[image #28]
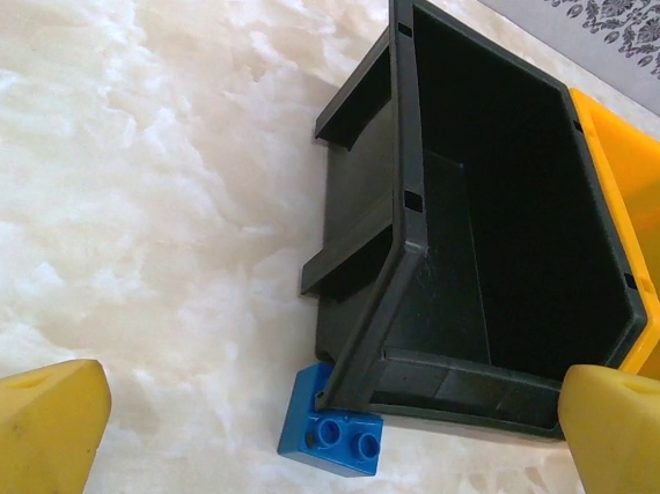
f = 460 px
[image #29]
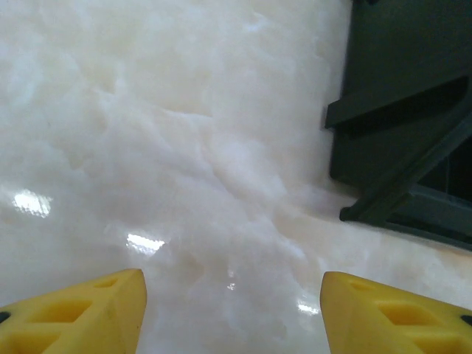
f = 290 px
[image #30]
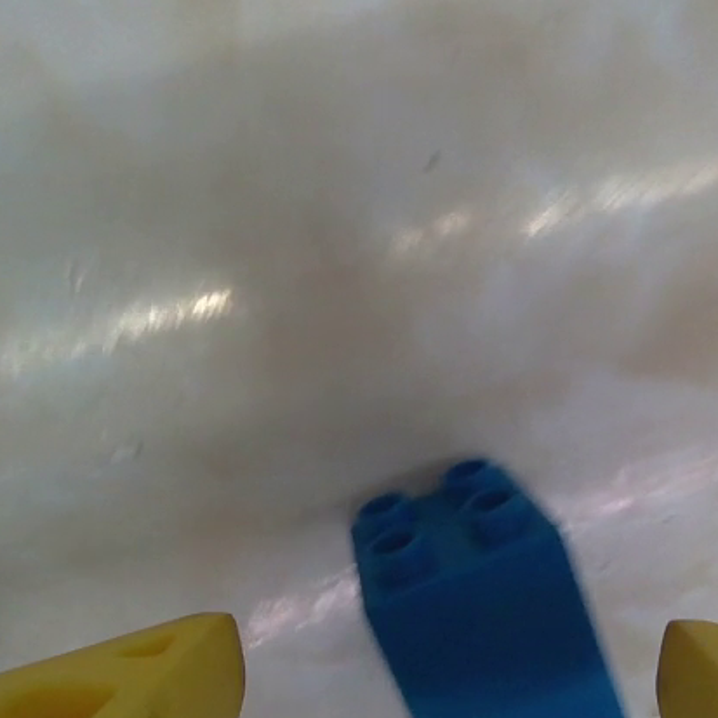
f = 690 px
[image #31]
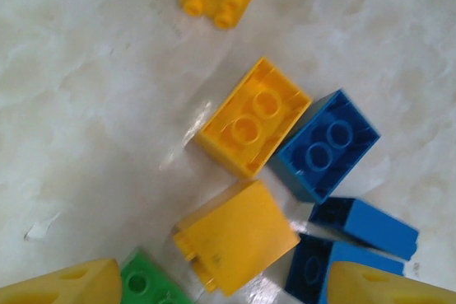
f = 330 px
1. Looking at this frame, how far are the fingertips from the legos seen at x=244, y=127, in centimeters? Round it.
7
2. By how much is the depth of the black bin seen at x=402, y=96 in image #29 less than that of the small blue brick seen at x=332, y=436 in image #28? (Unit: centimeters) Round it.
4
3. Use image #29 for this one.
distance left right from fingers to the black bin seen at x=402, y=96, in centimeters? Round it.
right 7
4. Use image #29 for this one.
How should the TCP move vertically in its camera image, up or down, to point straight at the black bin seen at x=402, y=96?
up
